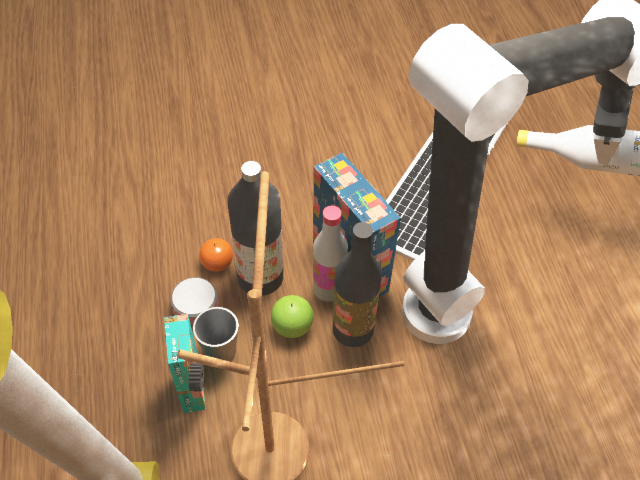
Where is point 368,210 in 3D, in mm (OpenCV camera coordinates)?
(80, -49, 1268)

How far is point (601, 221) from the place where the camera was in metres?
1.552

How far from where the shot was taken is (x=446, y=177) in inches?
40.18

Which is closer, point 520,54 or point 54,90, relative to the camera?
point 520,54

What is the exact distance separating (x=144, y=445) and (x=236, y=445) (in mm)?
154

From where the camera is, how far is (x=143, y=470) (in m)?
1.107

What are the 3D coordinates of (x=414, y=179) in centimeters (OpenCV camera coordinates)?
(19.6, -12.6, 159.2)

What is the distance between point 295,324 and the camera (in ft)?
4.381

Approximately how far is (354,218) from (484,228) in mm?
380

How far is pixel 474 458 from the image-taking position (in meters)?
1.259

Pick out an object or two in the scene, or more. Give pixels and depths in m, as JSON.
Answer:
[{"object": "cup", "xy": [217, 332], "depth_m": 1.359}, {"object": "box", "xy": [178, 367], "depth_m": 1.164}]

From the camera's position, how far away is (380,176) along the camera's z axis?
1614 mm

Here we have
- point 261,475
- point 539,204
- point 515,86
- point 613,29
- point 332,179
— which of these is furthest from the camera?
point 539,204

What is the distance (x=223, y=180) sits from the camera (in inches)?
63.04

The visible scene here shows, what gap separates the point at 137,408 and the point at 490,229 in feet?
2.484

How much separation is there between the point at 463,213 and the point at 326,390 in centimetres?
42.8

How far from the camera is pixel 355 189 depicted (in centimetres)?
129.4

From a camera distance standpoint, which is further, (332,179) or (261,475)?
(332,179)
